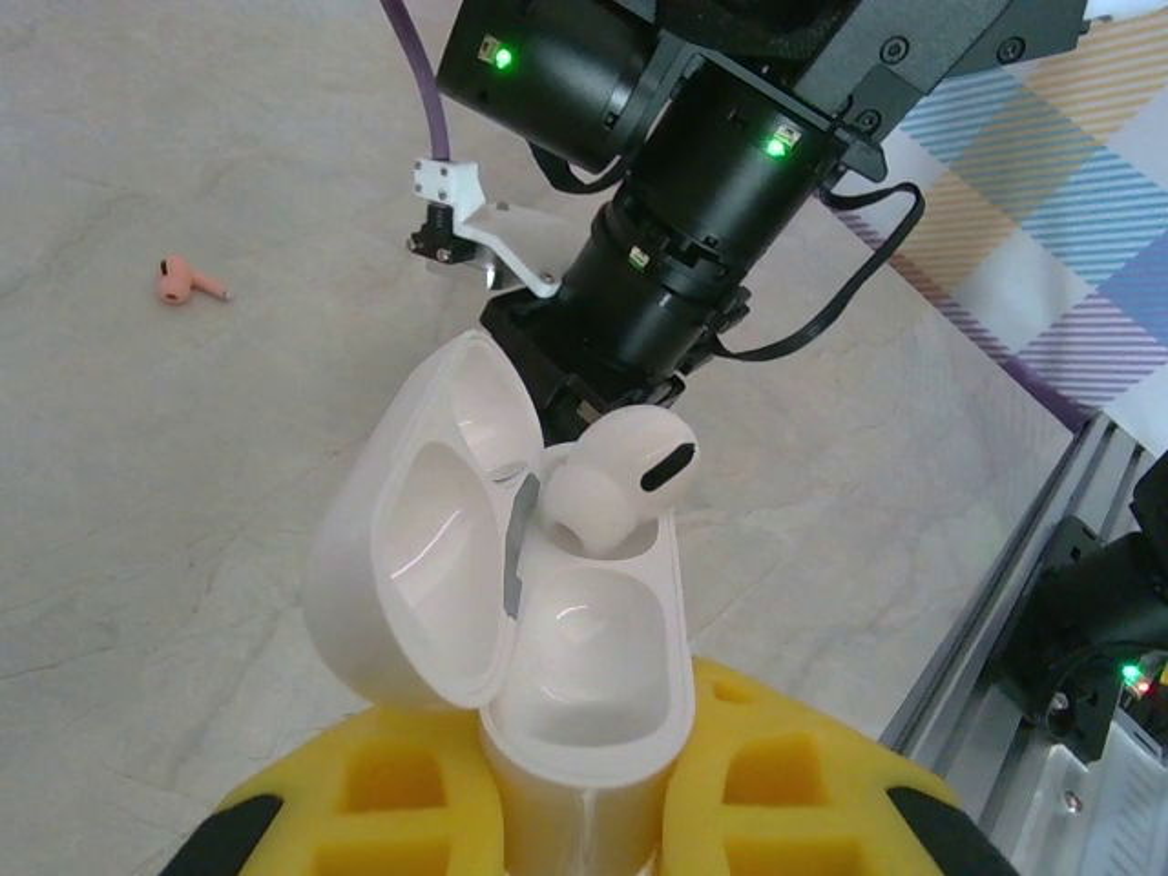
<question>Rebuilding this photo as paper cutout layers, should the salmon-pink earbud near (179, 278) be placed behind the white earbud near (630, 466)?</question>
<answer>yes</answer>
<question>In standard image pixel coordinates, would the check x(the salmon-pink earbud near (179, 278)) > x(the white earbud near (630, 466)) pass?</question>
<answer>no</answer>
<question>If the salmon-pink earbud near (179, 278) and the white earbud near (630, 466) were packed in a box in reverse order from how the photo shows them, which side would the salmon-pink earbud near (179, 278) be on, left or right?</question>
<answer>right</answer>
